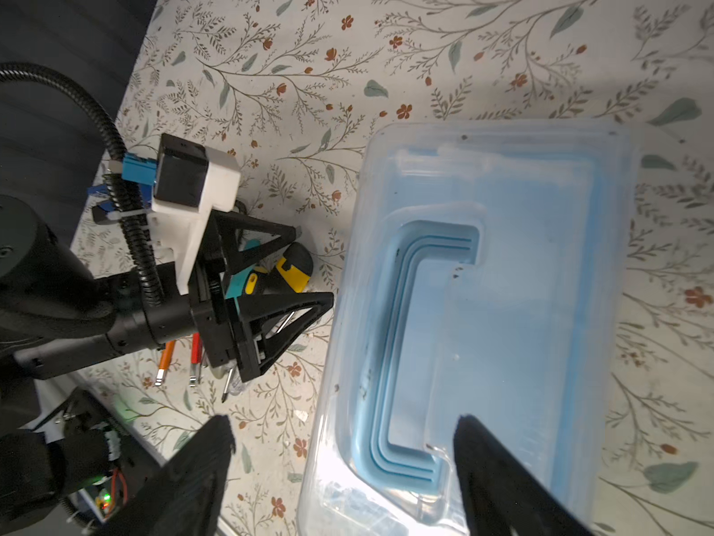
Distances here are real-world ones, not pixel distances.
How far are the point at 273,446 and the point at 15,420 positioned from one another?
21.2cm

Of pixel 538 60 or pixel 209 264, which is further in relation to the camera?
pixel 538 60

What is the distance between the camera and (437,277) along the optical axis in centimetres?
16.8

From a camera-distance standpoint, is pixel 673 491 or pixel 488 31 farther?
pixel 488 31

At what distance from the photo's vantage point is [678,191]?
239 millimetres

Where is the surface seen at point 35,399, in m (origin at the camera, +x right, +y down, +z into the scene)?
(-0.219, 0.084, 0.195)

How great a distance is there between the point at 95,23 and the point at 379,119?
0.537m

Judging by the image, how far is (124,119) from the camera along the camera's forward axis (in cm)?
49.1

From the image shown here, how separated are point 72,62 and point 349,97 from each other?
49.1cm

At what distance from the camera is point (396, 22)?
0.337 meters

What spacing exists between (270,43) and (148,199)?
330 mm

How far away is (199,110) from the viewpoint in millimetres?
431

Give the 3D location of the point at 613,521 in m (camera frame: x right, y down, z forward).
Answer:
(0.185, 0.171, 0.230)

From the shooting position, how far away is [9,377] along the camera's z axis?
17.9 cm

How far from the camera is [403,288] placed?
169 mm

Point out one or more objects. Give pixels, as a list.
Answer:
- tool kit (509, 302)

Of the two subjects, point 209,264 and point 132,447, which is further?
point 132,447

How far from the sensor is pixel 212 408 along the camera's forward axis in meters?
0.362
